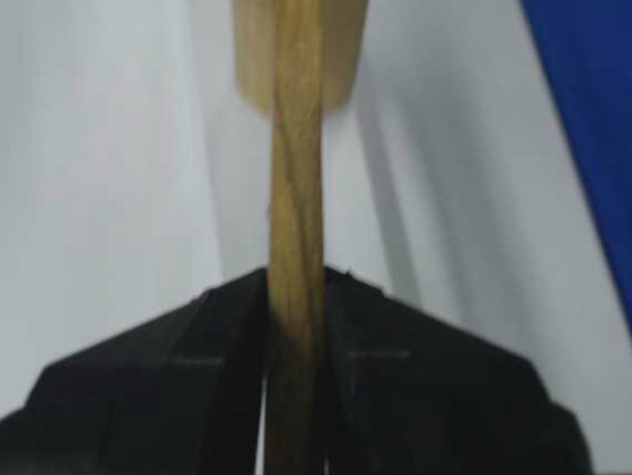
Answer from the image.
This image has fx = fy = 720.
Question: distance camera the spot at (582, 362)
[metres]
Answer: Its depth is about 0.250 m.

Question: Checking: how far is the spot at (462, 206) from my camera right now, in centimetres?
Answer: Its depth is about 26.8 cm.

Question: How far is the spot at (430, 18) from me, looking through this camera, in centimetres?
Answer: It's roughly 29.8 cm from the lens.

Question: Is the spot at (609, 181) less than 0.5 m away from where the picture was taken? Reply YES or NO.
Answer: YES

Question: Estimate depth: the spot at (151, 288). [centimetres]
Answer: Looks like 24.8 cm.

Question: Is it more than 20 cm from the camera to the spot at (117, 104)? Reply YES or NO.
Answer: YES

